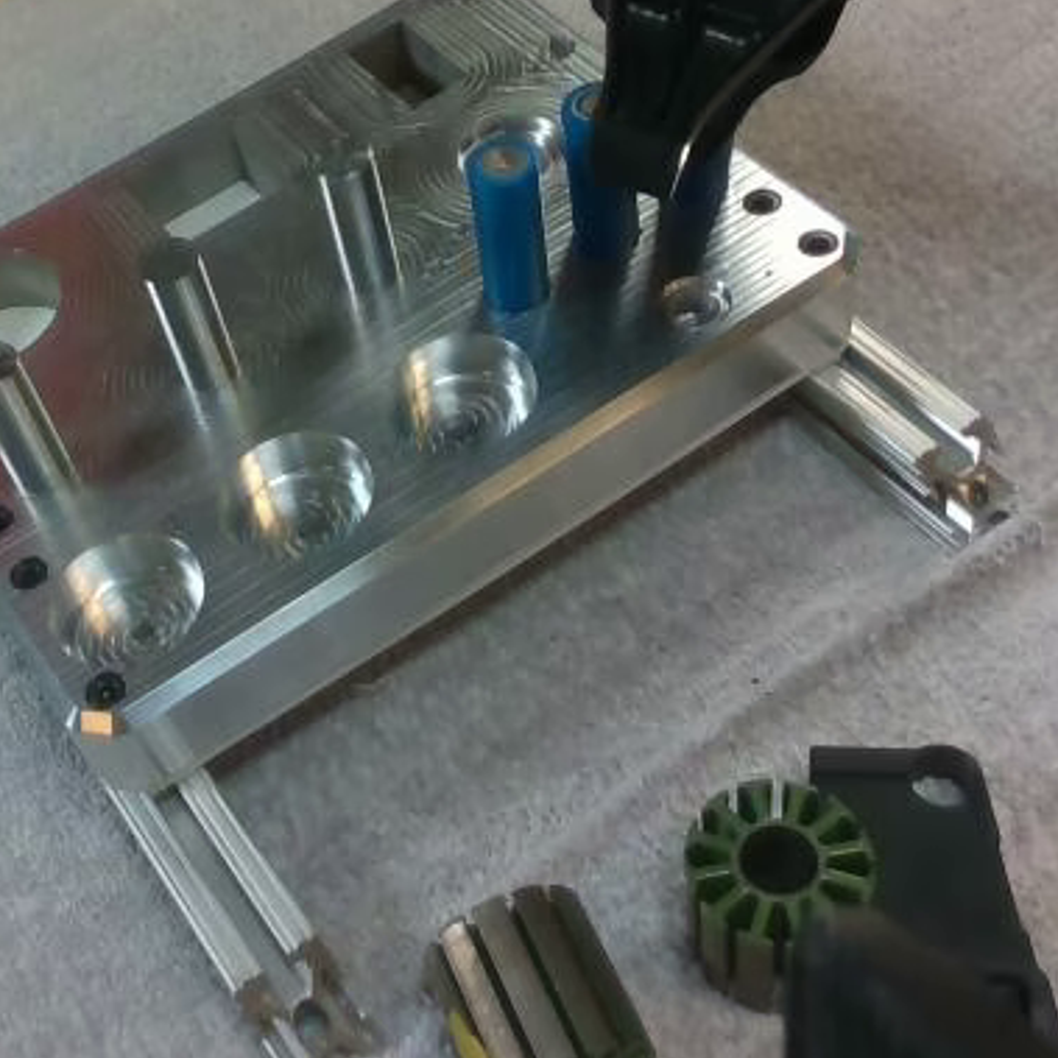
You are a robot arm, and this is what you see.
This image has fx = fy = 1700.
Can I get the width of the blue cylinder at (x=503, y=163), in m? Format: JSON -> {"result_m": 0.017}
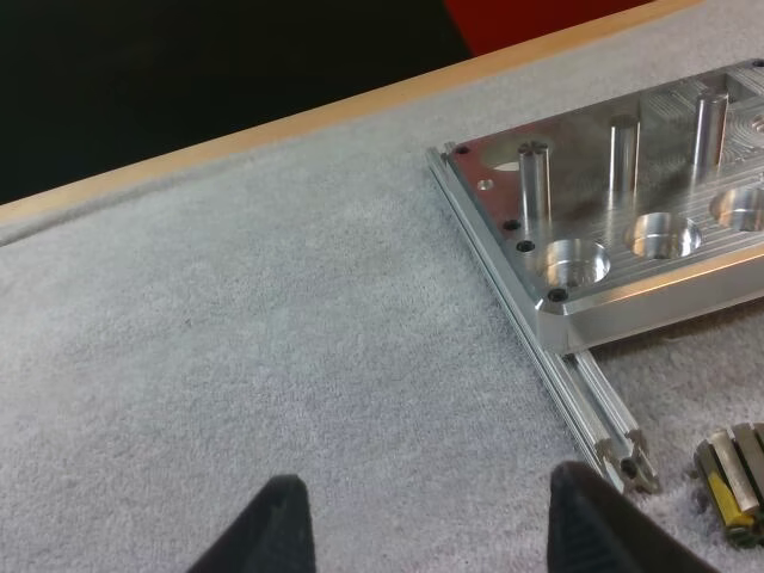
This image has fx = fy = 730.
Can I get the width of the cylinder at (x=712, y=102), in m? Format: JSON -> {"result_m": 0.016}
